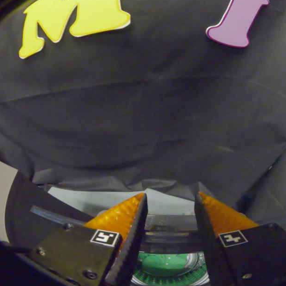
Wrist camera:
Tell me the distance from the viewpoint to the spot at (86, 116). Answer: ~50.8 cm
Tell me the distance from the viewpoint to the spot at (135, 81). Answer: ~38.9 cm
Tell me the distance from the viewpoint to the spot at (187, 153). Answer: ~66.2 cm
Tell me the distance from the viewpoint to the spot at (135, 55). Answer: ~31.5 cm
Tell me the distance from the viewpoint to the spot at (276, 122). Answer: ~33.5 cm
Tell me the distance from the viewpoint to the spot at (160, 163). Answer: ~76.8 cm
